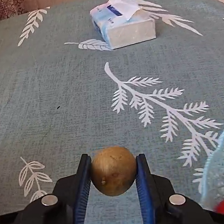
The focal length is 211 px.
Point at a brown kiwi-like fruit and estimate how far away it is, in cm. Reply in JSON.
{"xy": [112, 175], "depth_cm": 10.7}
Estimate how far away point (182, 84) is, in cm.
28.3
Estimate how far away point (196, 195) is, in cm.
17.3
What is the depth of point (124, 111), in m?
0.26
